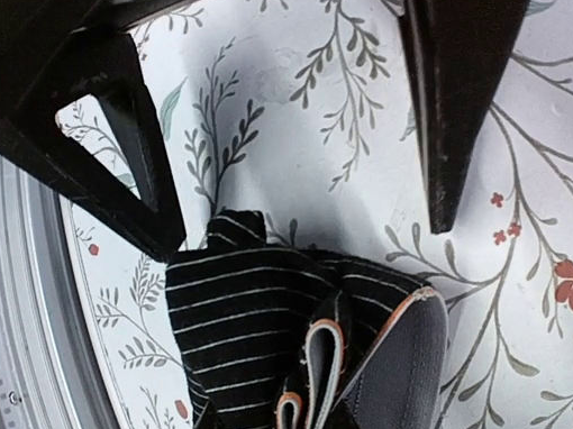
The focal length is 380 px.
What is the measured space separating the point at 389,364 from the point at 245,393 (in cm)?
4.7

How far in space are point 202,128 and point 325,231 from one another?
0.216 ft

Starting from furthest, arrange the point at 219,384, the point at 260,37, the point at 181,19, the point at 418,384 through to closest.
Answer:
the point at 181,19 > the point at 260,37 > the point at 418,384 > the point at 219,384

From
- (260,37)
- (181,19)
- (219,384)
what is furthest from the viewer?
(181,19)

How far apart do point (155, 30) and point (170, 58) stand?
0.025m

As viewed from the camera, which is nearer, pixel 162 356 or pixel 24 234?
pixel 162 356

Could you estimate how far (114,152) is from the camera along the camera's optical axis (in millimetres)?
171

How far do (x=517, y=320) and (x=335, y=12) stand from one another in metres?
0.118

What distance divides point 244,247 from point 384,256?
0.144 ft

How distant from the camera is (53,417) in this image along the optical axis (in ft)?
0.593

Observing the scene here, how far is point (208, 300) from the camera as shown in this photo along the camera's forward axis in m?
0.085

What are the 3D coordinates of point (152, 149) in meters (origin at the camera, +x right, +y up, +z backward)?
(-0.043, 0.021, -0.118)

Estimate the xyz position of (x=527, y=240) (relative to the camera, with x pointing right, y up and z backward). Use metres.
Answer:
(0.067, -0.007, -0.092)

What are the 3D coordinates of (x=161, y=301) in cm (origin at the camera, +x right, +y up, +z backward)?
(-5.1, -3.6, -14.8)

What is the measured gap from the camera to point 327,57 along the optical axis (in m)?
0.125

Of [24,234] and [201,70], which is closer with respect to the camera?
[201,70]

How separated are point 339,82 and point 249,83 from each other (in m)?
0.036

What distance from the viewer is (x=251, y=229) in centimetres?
10.0

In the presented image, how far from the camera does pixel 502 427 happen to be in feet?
0.288

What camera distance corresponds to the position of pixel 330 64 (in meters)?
0.125

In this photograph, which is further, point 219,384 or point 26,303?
point 26,303

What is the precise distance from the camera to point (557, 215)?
8.9 centimetres

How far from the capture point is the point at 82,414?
0.173 meters
